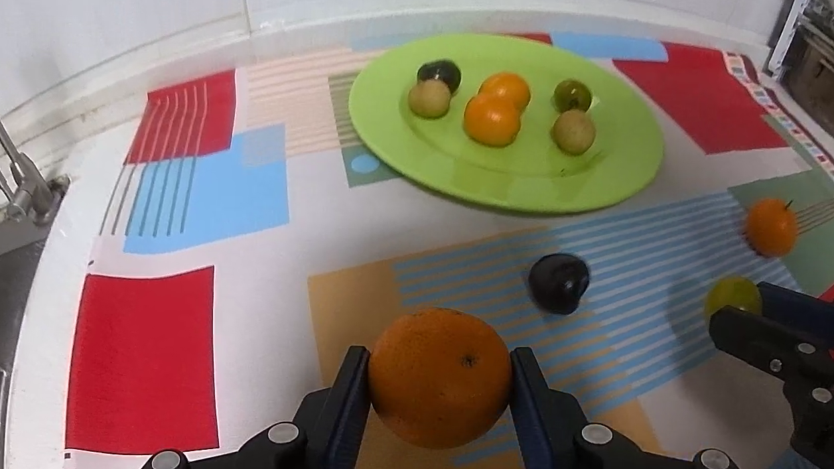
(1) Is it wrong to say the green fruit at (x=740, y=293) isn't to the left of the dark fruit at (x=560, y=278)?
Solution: no
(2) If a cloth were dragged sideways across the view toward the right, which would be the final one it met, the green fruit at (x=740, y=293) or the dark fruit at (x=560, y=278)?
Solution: the green fruit
